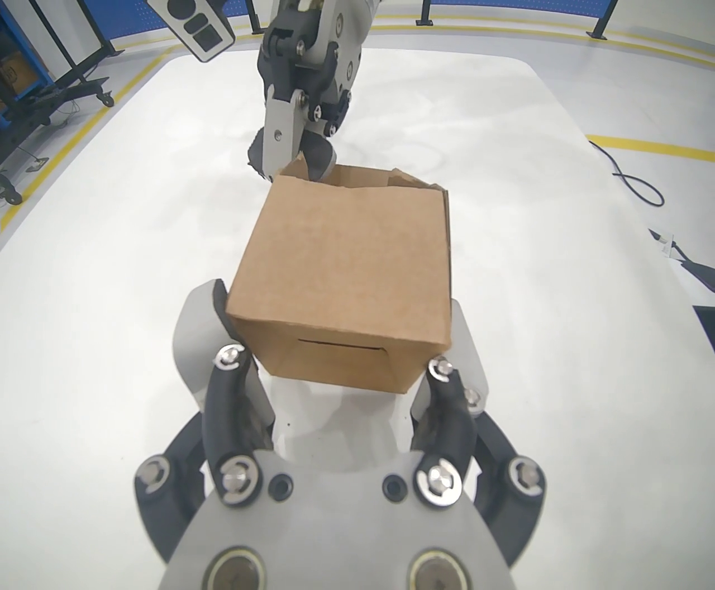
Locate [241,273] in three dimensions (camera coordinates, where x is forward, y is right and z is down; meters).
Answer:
(0.098, -0.037, -0.010)

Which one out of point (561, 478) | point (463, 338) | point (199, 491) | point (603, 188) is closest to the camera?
point (199, 491)

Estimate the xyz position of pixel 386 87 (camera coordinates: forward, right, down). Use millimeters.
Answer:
(343, 60, -282)

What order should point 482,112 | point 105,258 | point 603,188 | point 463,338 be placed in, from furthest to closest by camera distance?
point 482,112 > point 603,188 > point 105,258 > point 463,338

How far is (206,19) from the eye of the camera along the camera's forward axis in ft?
0.54

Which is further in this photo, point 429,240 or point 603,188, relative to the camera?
point 603,188

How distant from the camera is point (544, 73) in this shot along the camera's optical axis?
1.59 m

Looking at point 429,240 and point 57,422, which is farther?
point 57,422

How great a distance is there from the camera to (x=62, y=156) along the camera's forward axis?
4.771 ft

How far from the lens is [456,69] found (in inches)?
14.72

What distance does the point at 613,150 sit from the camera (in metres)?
1.18

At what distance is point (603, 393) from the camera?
150 millimetres

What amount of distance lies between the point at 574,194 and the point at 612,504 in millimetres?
249

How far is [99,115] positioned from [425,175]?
2.51m

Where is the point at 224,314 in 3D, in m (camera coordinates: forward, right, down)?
(0.093, -0.041, 0.005)

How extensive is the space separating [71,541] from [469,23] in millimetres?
3328

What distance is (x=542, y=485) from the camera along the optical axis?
65 millimetres

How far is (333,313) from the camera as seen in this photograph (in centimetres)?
9.1

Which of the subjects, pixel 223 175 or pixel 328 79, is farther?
pixel 223 175

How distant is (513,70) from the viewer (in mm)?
378

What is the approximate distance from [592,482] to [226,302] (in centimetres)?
20.0
